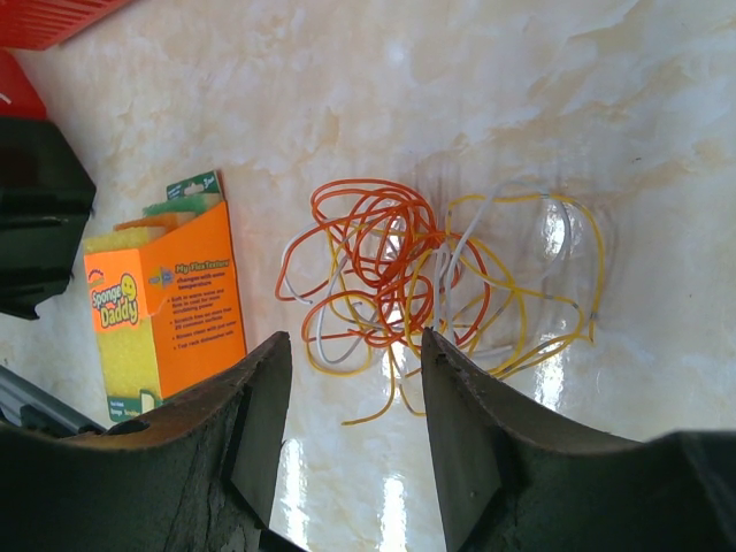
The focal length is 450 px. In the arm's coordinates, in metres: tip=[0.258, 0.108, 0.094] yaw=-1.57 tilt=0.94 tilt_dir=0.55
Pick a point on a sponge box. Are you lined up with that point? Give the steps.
Sponge box: pixel (165, 301)
Where the gripper would land, going straight down: (459, 307)
Error right in the picture ~ -0.160 m
Error up in the picture ~ -0.007 m
Picture right, in the arm's axes = (cos(yaw), sin(yaw)) = (cos(-1.57), sin(-1.57)) = (0.001, -1.000)
Picture up, in the arm's axes = (-sin(yaw), cos(yaw)) = (1.000, 0.001)
Move = error right * picture right + error up * picture up = -0.160 * (0.001, -1.000) + (-0.007) * (1.000, 0.001) = (-0.007, 0.160) m
New position = tip + move = (0.258, 0.108) + (-0.007, 0.160) = (0.251, 0.268) m
Distance to move = sqrt((-0.007)**2 + 0.160**2) = 0.160 m
Lined up (within 0.02 m)? 0.160 >= 0.02, so no
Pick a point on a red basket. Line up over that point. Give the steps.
Red basket: pixel (31, 23)
Where the gripper would land, going straight down: (459, 307)
Error right in the picture ~ -0.338 m
Error up in the picture ~ 0.193 m
Picture right, in the arm's axes = (cos(yaw), sin(yaw)) = (cos(-1.57), sin(-1.57)) = (0.001, -1.000)
Picture up, in the arm's axes = (-sin(yaw), cos(yaw)) = (1.000, 0.001)
Move = error right * picture right + error up * picture up = -0.338 * (0.001, -1.000) + 0.193 * (1.000, 0.001) = (0.193, 0.338) m
New position = tip + move = (0.258, 0.108) + (0.193, 0.338) = (0.451, 0.446) m
Distance to move = sqrt(0.193**2 + 0.338**2) = 0.389 m
Lined up to begin with (within 0.02 m)? 0.389 >= 0.02, so no
